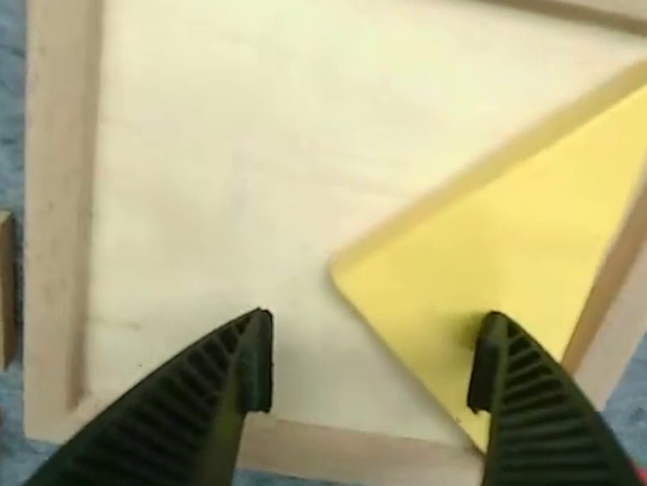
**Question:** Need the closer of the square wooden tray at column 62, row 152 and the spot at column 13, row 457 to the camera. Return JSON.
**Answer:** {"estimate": "square wooden tray at column 62, row 152"}

